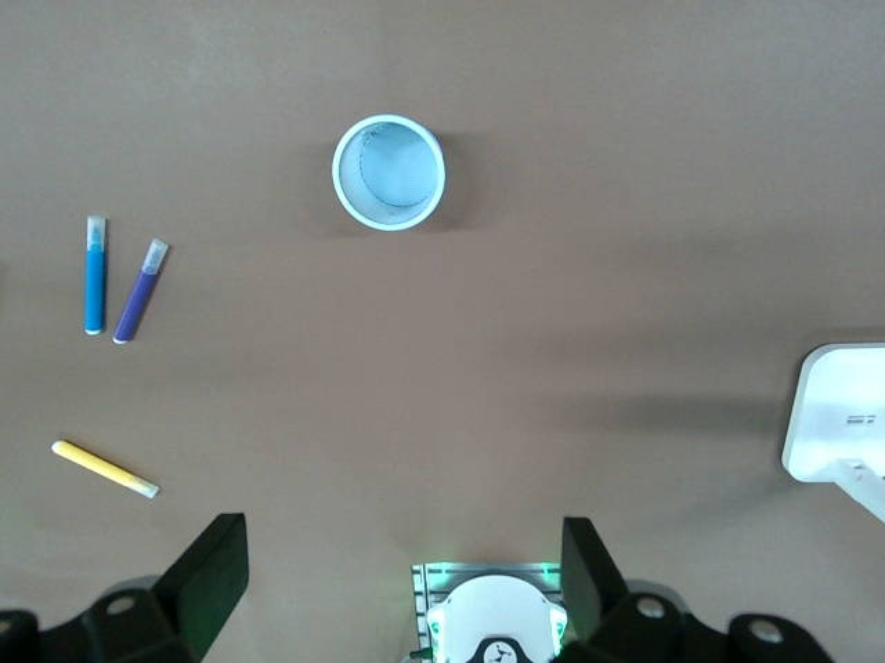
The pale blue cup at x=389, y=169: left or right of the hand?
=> left
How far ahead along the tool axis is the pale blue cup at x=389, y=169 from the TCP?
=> 37.7 centimeters
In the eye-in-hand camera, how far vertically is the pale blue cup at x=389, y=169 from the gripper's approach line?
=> up: 17.7 centimeters
